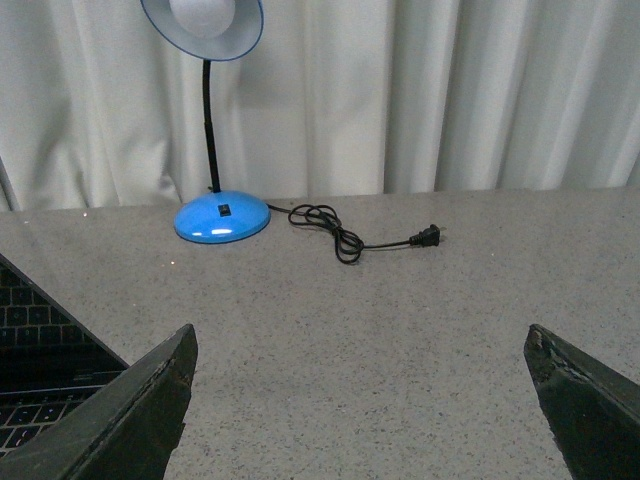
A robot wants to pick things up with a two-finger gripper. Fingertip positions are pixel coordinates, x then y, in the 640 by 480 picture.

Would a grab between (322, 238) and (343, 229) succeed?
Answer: Yes

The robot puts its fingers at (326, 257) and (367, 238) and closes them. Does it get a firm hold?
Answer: Yes

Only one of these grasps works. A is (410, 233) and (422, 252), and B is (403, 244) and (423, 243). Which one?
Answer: A

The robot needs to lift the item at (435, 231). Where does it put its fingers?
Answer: [[417, 230], [429, 252]]

